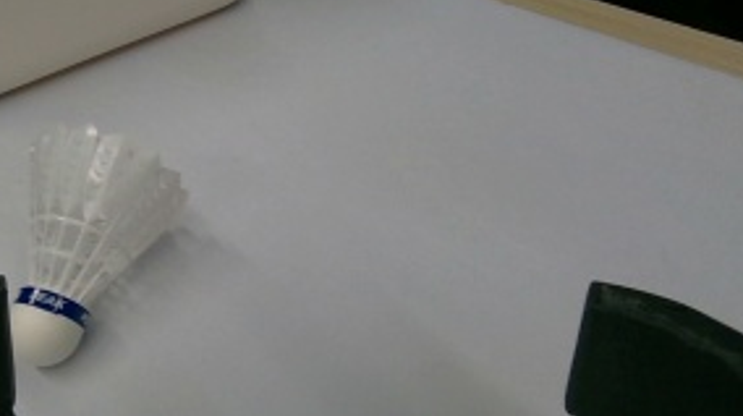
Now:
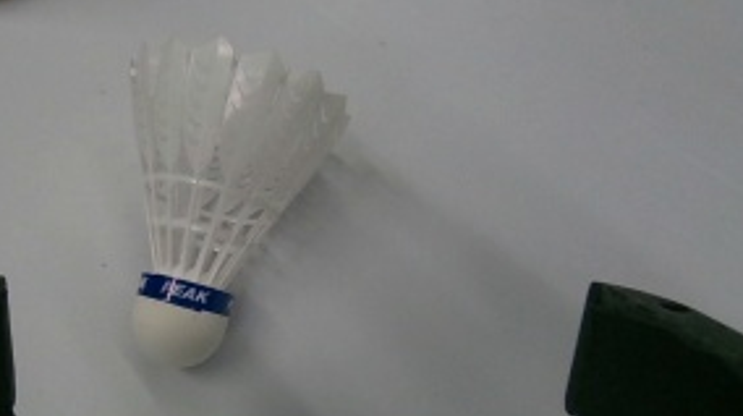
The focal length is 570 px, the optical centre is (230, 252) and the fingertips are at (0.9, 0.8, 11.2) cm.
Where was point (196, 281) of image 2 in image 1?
[57, 292]
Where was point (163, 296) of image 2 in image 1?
[29, 300]
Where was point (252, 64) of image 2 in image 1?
[110, 142]
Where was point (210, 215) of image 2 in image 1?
[73, 245]
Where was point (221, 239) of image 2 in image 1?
[80, 263]
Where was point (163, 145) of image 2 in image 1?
[45, 195]
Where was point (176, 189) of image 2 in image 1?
[50, 225]
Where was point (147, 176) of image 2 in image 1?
[33, 219]
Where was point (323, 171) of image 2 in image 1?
[173, 236]
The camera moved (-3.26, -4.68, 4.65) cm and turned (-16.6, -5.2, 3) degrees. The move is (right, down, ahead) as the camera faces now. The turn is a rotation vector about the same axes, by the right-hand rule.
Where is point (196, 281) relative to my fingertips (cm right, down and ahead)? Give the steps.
Match in image 1: (57, 292)
Lens distortion: small
Corrected for the turn = (57, 292) rotated by (16.6, 5.2, -3) degrees = (108, 133)
Parallax in y = 133 - 281 = -148 px
Pixels from centre = 133 - 252 = -119 px
Depth = (focal length * move down - pixels from centre * move ahead) / parallax = (570 * (-4.68) - (-119) * 4.65) / (-148) = (-2667.6 - (-553.35)) / (-148) = -2114.25 / (-148) = 14.3 cm
Right of the camera = (x - centre x) * depth / focal length = (196 - 230) * 14.3 / 570 = -0.9 cm
Down from the camera = (y - centre y) * depth / focal length = (281 - 252) * 14.3 / 570 = 0.7 cm
From the fingertips = (right, down, depth) - fingertips = (-0.9, 0.7, 14.3) - (0.9, 0.8, 11.2) = (-1.8, -0.1, 3.1) cm
Between the fingers? no
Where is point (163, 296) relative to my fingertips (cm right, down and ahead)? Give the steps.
Match in image 1: (29, 300)
Lens distortion: small
Corrected for the turn = (29, 300) rotated by (16.6, 5.2, -3) degrees = (82, 143)
Parallax in y = 143 - 296 = -153 px
Pixels from centre = 143 - 252 = -109 px
Depth = (focal length * move down - pixels from centre * move ahead) / parallax = (570 * (-4.68) - (-109) * 4.65) / (-153) = (-2667.6 - (-506.85)) / (-153) = -2160.75 / (-153) = 14.1 cm
Right of the camera = (x - centre x) * depth / focal length = (163 - 230) * 14.1 / 570 = -1.7 cm
Down from the camera = (y - centre y) * depth / focal length = (296 - 252) * 14.1 / 570 = 1.1 cm
From the fingertips = (right, down, depth) - fingertips = (-1.7, 1.1, 14.1) - (0.9, 0.8, 11.2) = (-2.6, 0.3, 2.9) cm
Between the fingers? no
